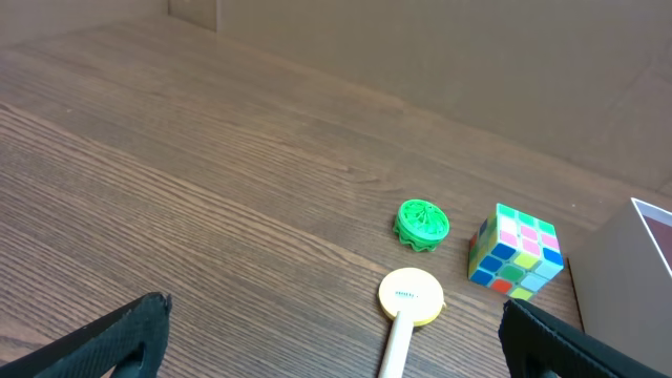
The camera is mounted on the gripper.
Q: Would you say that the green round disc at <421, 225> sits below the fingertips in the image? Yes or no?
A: No
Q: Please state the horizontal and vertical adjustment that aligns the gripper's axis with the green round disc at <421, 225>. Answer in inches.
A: 3.2 in to the right, then 4.1 in down
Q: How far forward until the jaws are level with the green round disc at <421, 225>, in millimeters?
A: 210 mm
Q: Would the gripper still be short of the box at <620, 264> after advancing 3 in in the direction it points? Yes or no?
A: Yes
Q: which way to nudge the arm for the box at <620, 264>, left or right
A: Right
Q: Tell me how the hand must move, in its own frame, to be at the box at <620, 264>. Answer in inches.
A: 9.7 in to the right, then 4.5 in down, then 6.5 in forward
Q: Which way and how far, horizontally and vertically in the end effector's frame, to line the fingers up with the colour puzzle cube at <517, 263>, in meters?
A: 0.154 m to the right, then 0.111 m down
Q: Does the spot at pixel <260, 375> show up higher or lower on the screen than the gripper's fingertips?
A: Lower
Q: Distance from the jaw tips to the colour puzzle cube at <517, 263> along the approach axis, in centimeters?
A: 16.2 cm
